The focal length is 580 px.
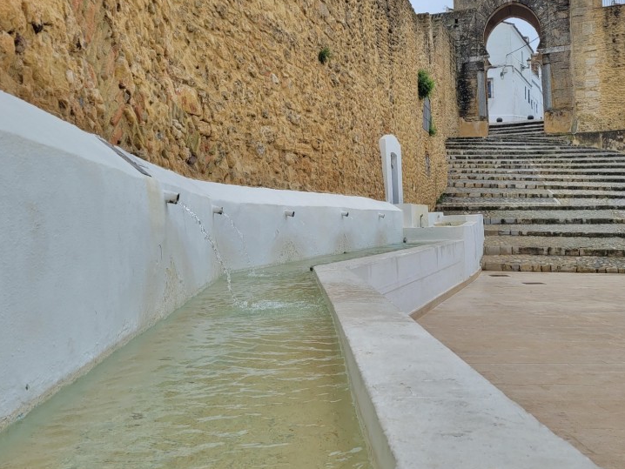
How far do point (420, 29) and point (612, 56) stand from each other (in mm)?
10927

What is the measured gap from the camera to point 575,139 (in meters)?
21.1

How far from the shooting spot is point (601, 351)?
3.49m

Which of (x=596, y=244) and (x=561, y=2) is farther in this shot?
(x=561, y=2)

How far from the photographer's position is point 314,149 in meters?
7.96

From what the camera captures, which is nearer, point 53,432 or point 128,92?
point 53,432

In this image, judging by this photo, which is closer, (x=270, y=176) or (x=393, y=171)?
(x=270, y=176)

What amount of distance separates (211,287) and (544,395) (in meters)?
2.39

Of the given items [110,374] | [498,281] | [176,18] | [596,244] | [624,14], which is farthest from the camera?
[624,14]

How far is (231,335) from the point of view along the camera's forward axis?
255 cm

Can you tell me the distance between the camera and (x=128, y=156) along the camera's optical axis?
10.3 ft

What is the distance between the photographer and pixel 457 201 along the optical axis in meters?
14.5

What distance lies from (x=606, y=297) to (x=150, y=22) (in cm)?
510

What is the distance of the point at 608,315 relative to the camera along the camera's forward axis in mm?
4835

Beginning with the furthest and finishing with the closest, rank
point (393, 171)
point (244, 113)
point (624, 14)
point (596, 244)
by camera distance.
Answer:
point (624, 14), point (393, 171), point (596, 244), point (244, 113)

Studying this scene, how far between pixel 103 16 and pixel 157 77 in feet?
2.93

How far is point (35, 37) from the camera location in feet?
8.29

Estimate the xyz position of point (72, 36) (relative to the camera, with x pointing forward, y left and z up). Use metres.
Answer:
(2.94, 1.23, 1.02)

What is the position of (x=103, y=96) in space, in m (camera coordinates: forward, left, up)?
(3.35, 1.22, 0.81)

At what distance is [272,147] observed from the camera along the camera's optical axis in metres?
6.63

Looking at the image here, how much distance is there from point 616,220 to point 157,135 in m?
9.71

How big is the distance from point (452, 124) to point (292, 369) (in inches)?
869

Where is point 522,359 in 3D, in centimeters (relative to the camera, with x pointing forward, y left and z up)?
(333, -120, -72)
